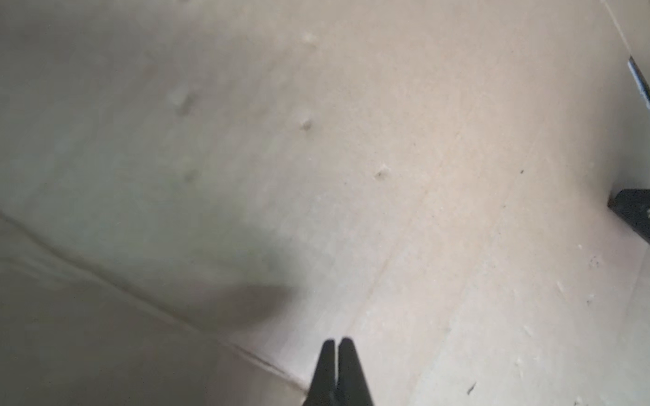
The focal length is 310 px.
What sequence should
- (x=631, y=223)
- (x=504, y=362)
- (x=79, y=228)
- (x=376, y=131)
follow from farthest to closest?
(x=631, y=223), (x=504, y=362), (x=376, y=131), (x=79, y=228)

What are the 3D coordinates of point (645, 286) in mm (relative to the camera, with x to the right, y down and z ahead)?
(250, 60, 239)

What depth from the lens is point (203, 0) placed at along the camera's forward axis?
10.1 cm

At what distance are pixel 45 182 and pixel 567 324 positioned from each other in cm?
26.4

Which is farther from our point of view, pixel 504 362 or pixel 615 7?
pixel 615 7

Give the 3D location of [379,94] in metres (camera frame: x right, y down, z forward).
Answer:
(0.023, -0.043, 0.130)

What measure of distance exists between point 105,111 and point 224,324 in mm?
74

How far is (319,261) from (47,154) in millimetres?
90

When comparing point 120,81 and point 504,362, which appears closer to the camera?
point 120,81

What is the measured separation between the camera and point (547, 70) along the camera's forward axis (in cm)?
17.4

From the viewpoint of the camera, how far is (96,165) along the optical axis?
9.4 cm

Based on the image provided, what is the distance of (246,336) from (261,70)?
0.294 feet

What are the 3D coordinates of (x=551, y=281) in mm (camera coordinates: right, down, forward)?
(137, 44, 186)

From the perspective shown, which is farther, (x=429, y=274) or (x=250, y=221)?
(x=429, y=274)

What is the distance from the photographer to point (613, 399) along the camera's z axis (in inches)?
8.92

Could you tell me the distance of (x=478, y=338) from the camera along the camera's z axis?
162 mm

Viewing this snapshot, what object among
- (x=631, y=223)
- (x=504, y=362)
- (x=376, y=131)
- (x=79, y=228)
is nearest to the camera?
(x=79, y=228)

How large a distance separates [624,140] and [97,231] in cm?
31.1

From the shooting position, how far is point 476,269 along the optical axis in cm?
15.9

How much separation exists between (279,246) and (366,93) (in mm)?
67

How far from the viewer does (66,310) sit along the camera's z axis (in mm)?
95

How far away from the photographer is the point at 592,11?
7.45 inches

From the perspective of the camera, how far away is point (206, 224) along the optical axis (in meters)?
0.108
